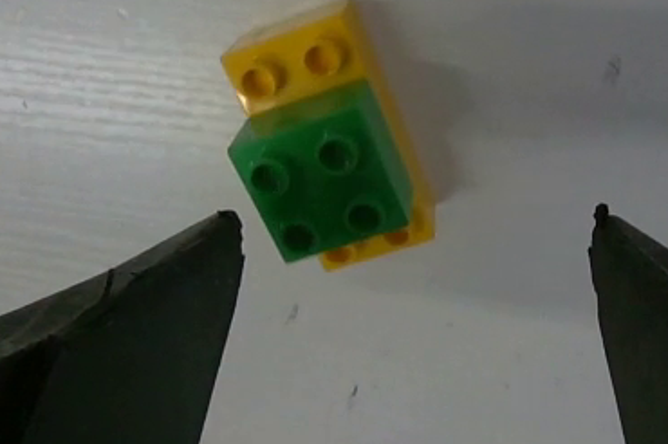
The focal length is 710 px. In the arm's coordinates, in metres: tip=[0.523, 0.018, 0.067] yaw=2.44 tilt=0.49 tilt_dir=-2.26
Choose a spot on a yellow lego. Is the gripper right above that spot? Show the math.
Yellow lego: at (293, 64)
Spot straight below the gripper: (417, 186)
Gap right in the picture ≈ -0.028 m
Gap up in the picture ≈ 0.029 m
Picture right, in the arm's axes = (cos(yaw), sin(yaw)) = (cos(2.44), sin(2.44)) = (-0.764, 0.645)
Picture up, in the arm's axes = (-sin(yaw), cos(yaw)) = (-0.645, -0.764)
Move = gap right × picture right + gap up × picture up = -0.028 × (-0.764, 0.645) + 0.029 × (-0.645, -0.764) = (0.003, -0.040) m
Target = tip + move = (0.523, 0.018) + (0.003, -0.040) = (0.526, -0.022) m
Length of the move = √(0.003² + (-0.040)²) = 0.040 m
Lined up (within 0.02 m)? 0.040 ≥ 0.02, so no
